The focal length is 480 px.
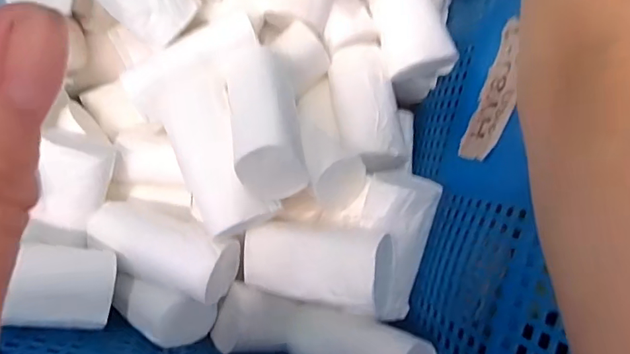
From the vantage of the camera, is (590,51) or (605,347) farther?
(590,51)

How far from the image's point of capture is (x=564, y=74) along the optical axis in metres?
0.223

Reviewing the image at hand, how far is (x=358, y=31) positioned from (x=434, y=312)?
0.979 feet

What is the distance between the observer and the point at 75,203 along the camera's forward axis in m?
0.406

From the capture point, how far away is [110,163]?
0.420m

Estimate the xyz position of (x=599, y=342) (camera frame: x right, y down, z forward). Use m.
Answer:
(0.107, 0.062, 0.187)

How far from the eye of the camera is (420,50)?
502 millimetres

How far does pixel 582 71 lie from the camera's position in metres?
0.217

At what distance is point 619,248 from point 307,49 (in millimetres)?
367

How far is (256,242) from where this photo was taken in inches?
17.21

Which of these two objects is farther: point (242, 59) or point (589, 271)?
point (242, 59)

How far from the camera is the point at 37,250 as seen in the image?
40.9 cm

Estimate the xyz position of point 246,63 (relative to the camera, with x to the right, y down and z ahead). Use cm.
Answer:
(-6.2, -10.2, 43.1)

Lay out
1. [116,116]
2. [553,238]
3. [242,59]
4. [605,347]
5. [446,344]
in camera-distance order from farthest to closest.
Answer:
[116,116], [242,59], [446,344], [553,238], [605,347]

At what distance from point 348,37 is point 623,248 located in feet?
1.253

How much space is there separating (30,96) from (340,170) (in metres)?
0.361

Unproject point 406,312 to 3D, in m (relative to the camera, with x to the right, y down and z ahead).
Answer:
(0.084, 0.127, 0.456)

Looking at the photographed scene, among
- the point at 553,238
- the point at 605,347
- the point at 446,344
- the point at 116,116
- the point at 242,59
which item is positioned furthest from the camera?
the point at 116,116

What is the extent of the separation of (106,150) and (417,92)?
375 mm

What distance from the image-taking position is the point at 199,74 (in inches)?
17.12

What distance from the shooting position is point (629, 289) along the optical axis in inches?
7.53

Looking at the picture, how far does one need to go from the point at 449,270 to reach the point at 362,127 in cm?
16.3
